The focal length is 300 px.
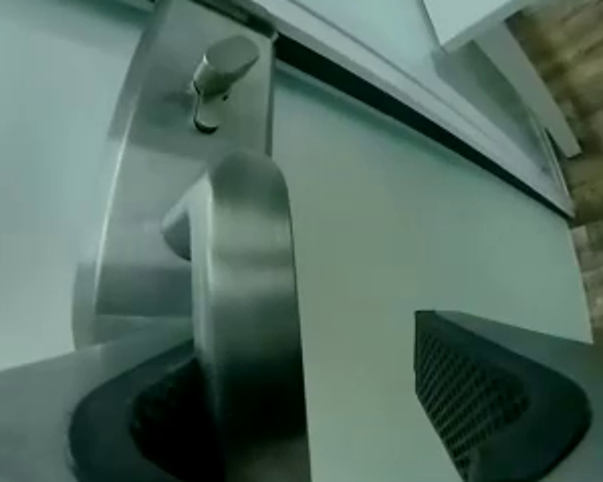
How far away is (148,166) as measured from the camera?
10.2 centimetres

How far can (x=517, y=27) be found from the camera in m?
0.78

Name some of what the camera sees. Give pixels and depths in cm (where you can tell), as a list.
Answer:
- handle [251, 339]
- steel lock plate [150, 160]: 10.2 cm

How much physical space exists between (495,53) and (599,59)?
72.5 cm

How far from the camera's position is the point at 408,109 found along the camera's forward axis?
0.25m

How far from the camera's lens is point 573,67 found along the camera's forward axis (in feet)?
2.12

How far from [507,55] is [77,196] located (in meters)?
0.52

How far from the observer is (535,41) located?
0.74 meters

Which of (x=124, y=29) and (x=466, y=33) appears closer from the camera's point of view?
(x=124, y=29)

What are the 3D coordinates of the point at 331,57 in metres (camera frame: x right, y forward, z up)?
(0.020, 0.181, 0.124)

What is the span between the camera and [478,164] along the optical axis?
1.213 ft

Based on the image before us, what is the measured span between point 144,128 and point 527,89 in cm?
58.7

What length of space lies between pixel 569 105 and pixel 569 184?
10.25 inches

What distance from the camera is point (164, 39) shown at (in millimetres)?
110

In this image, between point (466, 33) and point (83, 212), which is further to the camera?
point (466, 33)

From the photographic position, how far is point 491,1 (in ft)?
0.80

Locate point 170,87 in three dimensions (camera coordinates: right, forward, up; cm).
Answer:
(-5.5, 11.0, 6.0)
